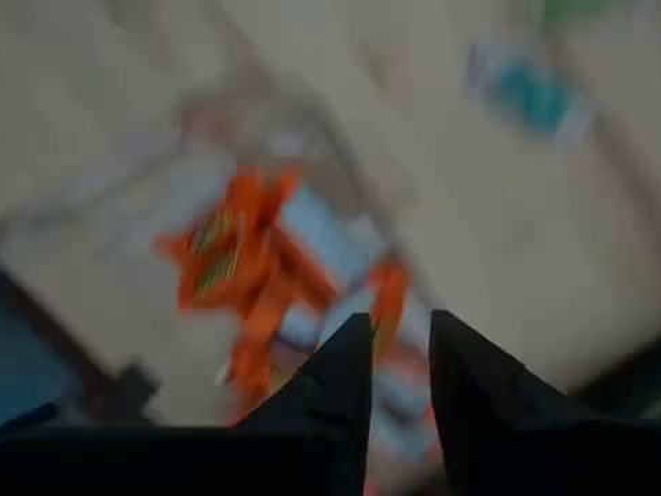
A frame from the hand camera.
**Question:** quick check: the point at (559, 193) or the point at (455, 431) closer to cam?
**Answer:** point at (455, 431)

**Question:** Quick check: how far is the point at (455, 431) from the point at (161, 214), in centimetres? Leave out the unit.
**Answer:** 22.7

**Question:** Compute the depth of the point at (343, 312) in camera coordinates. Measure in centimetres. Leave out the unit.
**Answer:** 24.4

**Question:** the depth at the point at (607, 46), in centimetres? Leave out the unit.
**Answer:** 23.4

